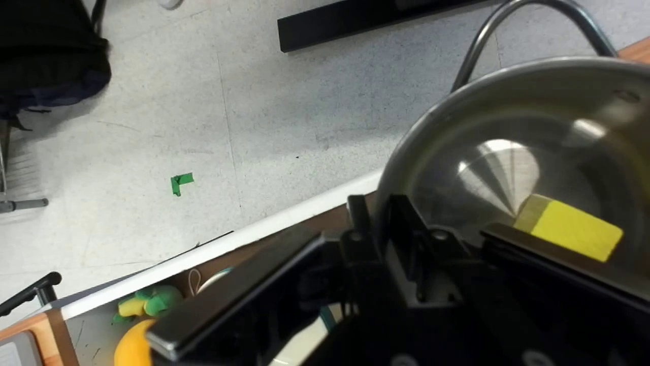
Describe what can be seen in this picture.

A black gripper is holding on to the rim of a shiny metal pot with a yellow block inside it. Below and to the left are some colourful items, including something round and orange and something green and yellow. Beyond a white edge is a pale speckled floor with a small piece of green tape and a black bag on it.

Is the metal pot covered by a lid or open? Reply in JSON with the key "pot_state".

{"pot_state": "open"}

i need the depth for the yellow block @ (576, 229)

It's roughly 197 millimetres from the lens.

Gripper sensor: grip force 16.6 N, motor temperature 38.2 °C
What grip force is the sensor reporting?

The sensor reports a grip force of 16.6 N.

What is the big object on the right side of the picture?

A metal pot

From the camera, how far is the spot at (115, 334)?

That's 372 millimetres.

